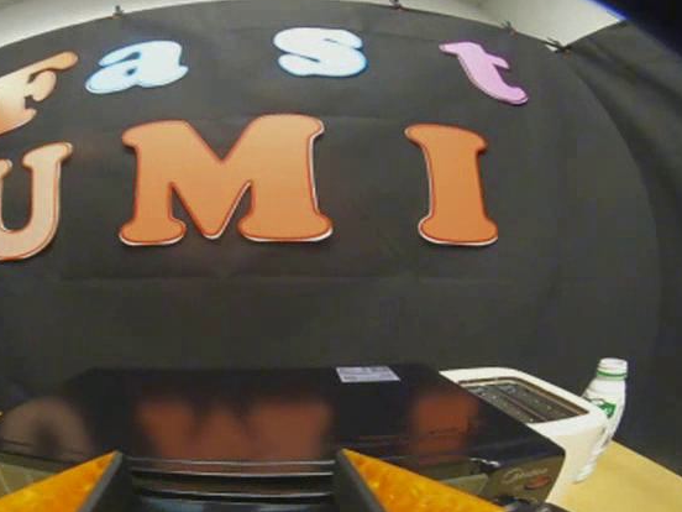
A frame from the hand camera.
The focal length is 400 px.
Input: Figure out the depth difference between the spot at pixel (82, 312) and the closer spot at pixel (183, 465)
[A] 6 cm
[B] 13 cm
[C] 26 cm
[D] 53 cm
Output: [D] 53 cm
Input: In three-dimensional space, how far apart are the spot at pixel (460, 118) and the spot at pixel (82, 312)?
[A] 42 cm
[B] 92 cm
Output: [B] 92 cm
Input: Estimate the camera's range to the spot at pixel (460, 118).
[A] 81 cm
[B] 135 cm
Output: [A] 81 cm
